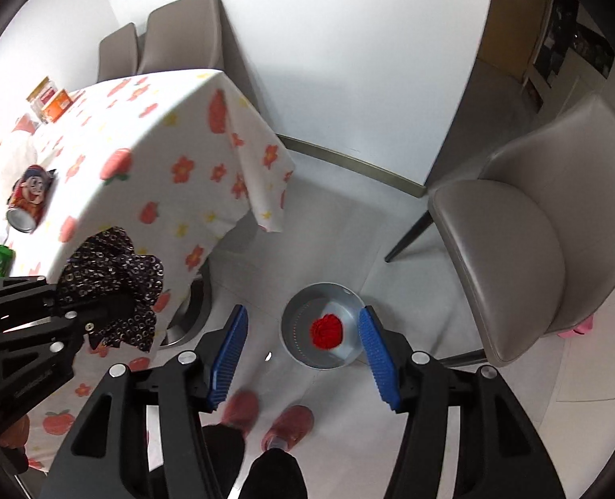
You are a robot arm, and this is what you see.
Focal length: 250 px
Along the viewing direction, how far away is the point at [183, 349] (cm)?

roughly 80.9 cm

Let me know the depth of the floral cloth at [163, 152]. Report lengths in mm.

roughly 259 mm

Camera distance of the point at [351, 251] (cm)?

roughly 93.5 cm

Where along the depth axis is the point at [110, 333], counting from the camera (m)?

roughly 0.113 m

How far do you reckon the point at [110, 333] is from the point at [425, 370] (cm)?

roughly 17.2 cm

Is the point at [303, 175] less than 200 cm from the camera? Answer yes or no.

yes

